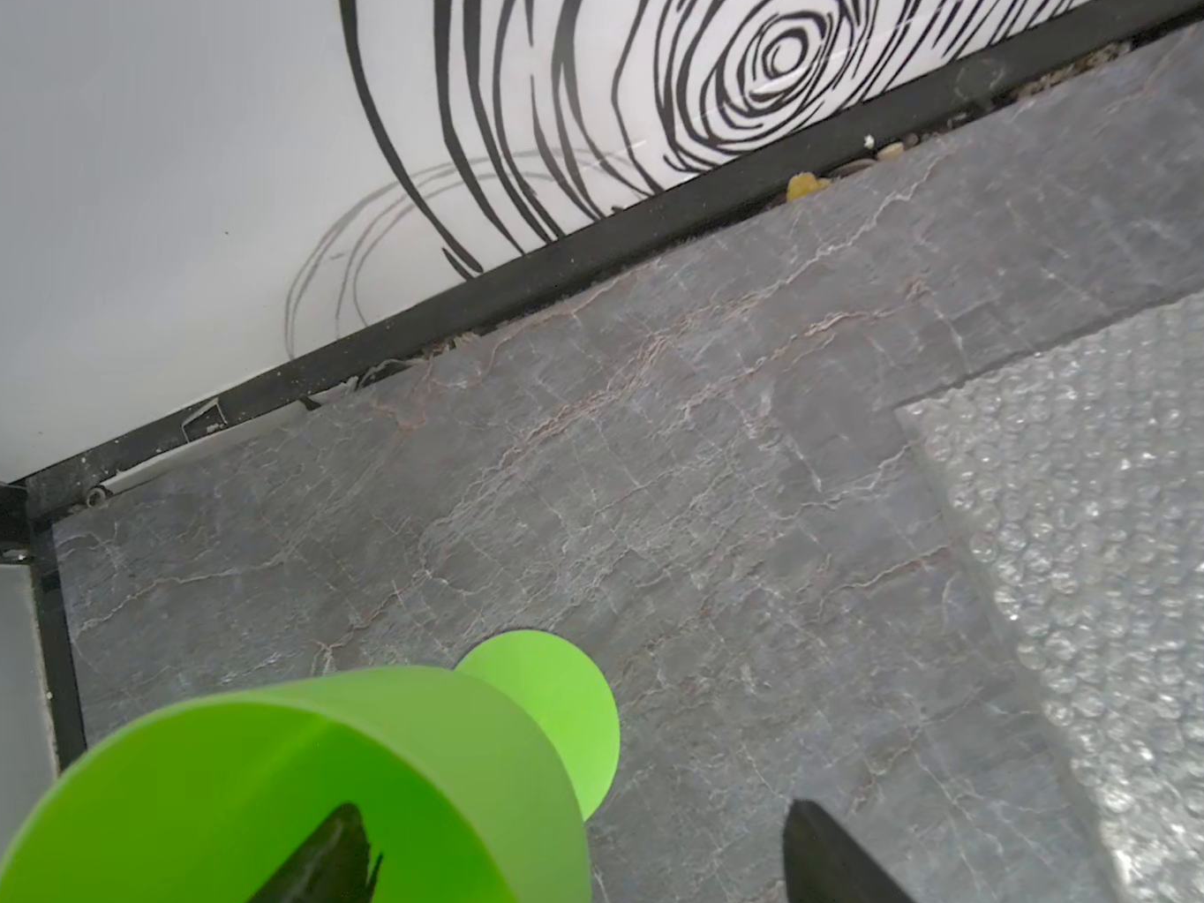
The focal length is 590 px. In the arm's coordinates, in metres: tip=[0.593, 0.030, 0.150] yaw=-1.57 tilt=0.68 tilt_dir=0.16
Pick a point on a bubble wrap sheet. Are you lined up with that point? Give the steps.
Bubble wrap sheet: at (1184, 471)
Going straight down, the gripper lands at: (622, 701)
Error right in the image ≈ 0.205 m
Error up in the image ≈ 0.078 m
Image right, in the arm's axes = (cos(yaw), sin(yaw)) = (cos(-1.57), sin(-1.57)) = (0.001, -1.000)
Image up, in the arm's axes = (-sin(yaw), cos(yaw)) = (1.000, 0.001)
Move = error right × image right + error up × image up = 0.205 × (0.001, -1.000) + 0.078 × (1.000, 0.001) = (0.078, -0.205) m
Goal = tip + move = (0.593, 0.030) + (0.078, -0.205) = (0.671, -0.175) m
Length of the move = √(0.078² + (-0.205)²) = 0.219 m
Lined up (within 0.02 m)? 0.219 ≥ 0.02, so no
